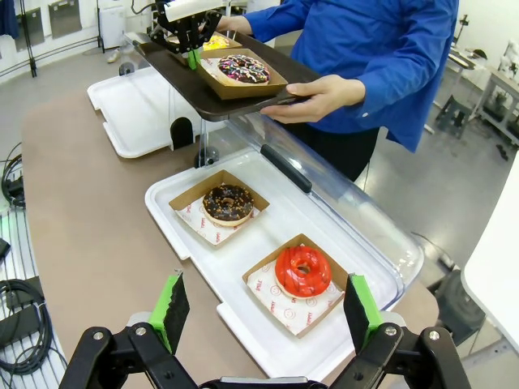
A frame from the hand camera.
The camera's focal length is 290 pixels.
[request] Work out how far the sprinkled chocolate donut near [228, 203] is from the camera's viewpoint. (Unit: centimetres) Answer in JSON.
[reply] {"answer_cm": 54.4}
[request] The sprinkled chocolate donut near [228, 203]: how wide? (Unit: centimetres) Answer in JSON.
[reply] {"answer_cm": 9.2}
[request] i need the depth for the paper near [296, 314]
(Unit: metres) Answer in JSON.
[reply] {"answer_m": 0.434}
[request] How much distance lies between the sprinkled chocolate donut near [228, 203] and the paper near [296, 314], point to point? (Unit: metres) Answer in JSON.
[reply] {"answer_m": 0.236}
